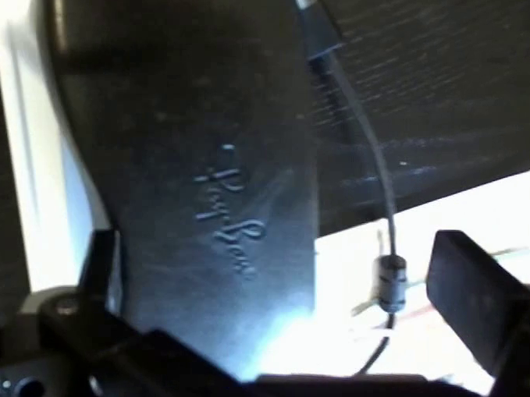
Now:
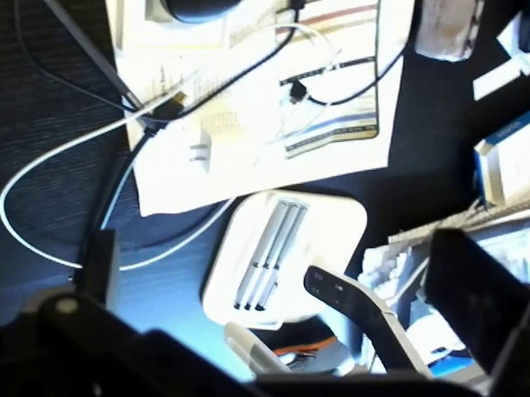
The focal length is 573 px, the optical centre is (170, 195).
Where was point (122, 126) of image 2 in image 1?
out of view
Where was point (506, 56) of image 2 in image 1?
out of view
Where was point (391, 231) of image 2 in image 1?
out of view
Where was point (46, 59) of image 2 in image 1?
out of view
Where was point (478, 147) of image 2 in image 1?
out of view
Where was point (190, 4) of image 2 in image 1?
hidden
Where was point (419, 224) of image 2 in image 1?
out of view
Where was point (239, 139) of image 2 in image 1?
out of view
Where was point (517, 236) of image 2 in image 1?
out of view
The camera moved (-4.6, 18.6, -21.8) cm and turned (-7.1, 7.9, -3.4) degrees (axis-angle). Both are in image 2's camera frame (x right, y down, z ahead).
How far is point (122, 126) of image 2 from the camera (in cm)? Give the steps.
In image 1: out of view, so can't triangulate
Depth ~ 52.0 cm
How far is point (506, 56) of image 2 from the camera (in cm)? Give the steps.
In image 1: out of view, so can't triangulate
Depth ~ 63.7 cm
